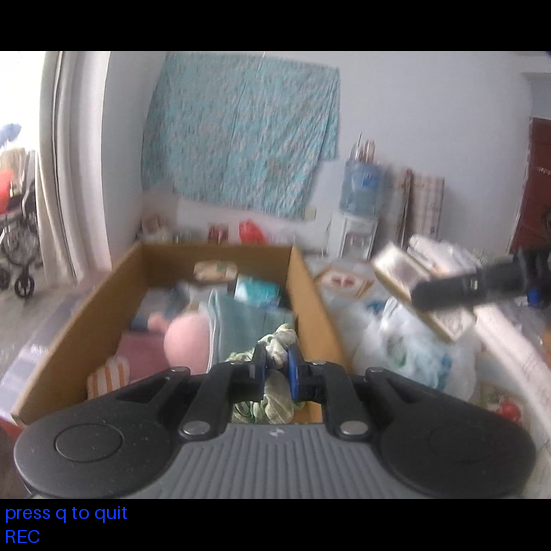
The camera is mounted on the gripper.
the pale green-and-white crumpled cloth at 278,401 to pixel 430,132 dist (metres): 2.28
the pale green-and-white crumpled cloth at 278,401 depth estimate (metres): 0.12
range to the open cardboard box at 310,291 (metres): 0.34
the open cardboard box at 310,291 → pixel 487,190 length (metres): 2.56
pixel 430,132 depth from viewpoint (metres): 1.64
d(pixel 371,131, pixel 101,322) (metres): 1.99
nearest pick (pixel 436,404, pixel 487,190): pixel 436,404
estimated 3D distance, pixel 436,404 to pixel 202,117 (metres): 1.99
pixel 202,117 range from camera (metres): 1.59
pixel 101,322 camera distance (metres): 0.31
